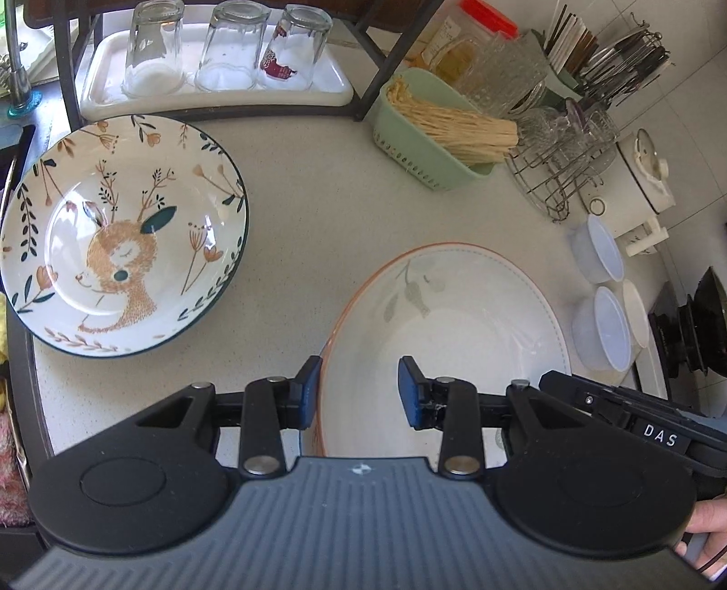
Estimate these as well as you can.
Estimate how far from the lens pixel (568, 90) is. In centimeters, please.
44.0 cm or so.

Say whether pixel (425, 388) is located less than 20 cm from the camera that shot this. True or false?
True

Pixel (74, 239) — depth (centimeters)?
I'd say 16.6 cm.

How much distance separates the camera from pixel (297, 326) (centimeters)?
About 22.7 cm from the camera.

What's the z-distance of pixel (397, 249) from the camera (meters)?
It's 0.291 m away.

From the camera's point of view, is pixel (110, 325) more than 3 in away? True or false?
True

